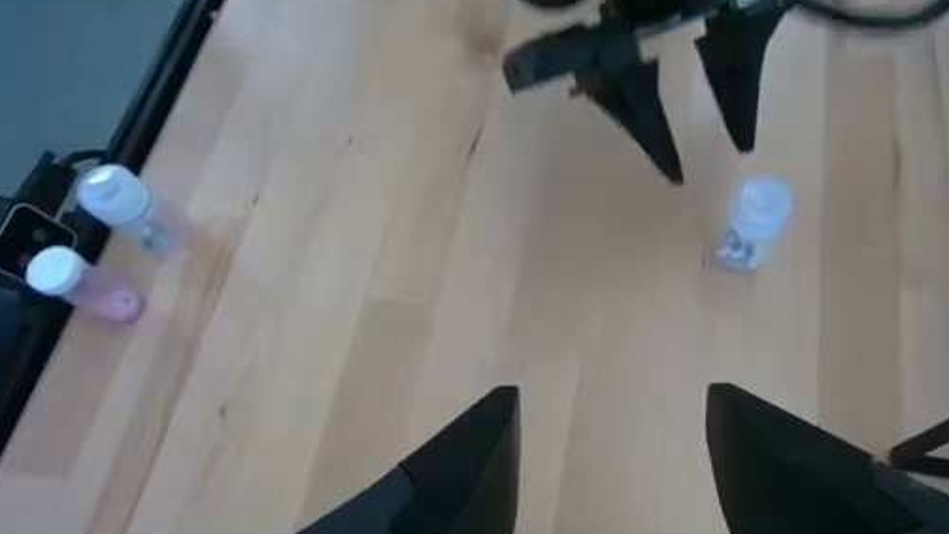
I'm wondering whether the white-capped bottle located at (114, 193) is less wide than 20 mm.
nope

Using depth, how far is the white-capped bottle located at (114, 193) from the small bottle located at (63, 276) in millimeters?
approximately 55 mm

